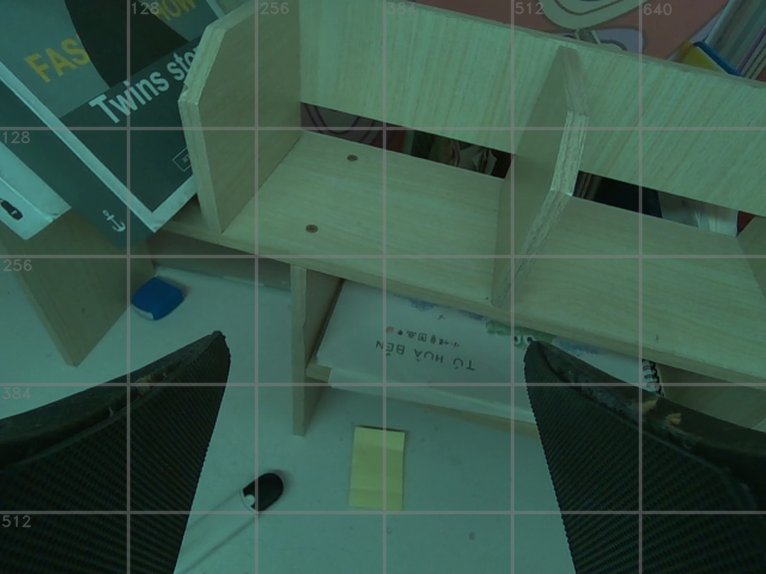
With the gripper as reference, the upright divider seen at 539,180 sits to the right.
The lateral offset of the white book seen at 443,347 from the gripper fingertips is 5.3 cm right.
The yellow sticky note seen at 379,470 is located 34.8 cm from the end effector's fingertips.
